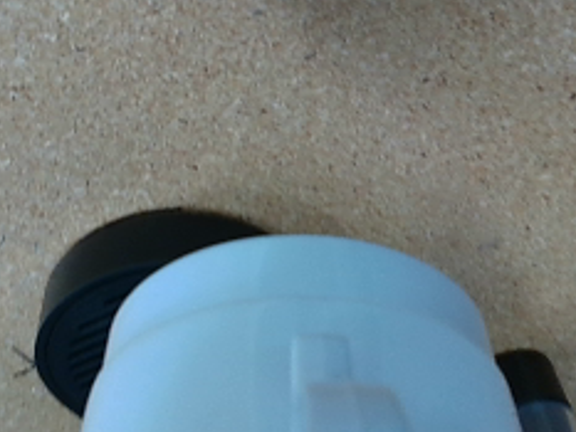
The camera's distance to point (498, 53) comes out to 27 cm.
Along the viewing axis, point (458, 193) lies beyond point (110, 104) by 5 cm.
Point (196, 169) is farther from the camera than point (80, 11) by 5 cm.
Point (419, 25) is at a depth of 26 cm.
